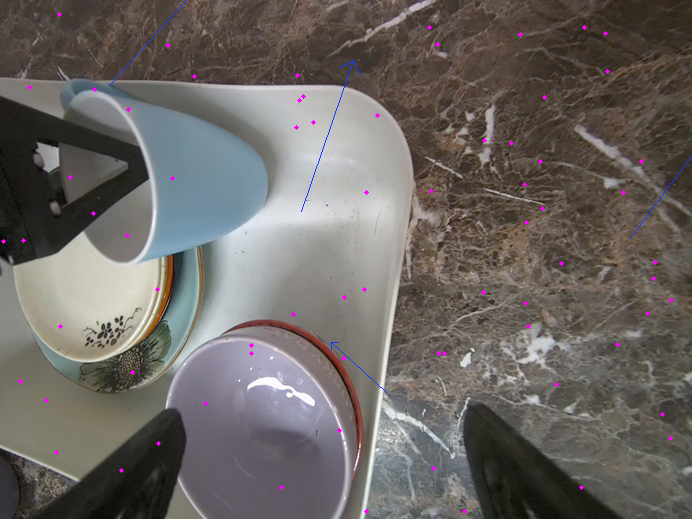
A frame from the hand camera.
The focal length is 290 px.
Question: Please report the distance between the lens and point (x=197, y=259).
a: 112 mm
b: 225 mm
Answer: b

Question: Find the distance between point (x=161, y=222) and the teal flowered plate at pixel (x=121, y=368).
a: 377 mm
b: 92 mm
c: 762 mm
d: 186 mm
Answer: d

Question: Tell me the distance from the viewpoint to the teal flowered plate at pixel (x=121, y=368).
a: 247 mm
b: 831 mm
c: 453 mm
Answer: a

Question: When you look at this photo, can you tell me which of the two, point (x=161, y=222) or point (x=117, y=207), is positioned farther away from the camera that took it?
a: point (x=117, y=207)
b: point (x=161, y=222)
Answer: a

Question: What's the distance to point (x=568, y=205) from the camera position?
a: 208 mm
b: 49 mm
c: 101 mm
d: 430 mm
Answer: a

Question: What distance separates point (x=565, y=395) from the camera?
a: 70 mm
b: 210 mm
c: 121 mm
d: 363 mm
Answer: b

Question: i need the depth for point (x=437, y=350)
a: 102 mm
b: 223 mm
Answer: b

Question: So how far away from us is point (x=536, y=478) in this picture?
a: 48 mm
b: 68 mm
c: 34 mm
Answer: b

